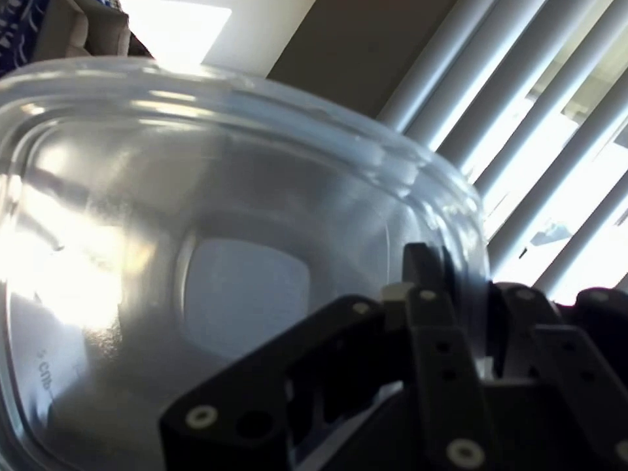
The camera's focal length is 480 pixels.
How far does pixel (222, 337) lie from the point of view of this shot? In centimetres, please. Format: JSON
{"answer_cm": 22.4}
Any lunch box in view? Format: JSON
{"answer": true}
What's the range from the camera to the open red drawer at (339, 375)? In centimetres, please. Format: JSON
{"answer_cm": null}
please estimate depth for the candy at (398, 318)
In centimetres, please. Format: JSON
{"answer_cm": null}
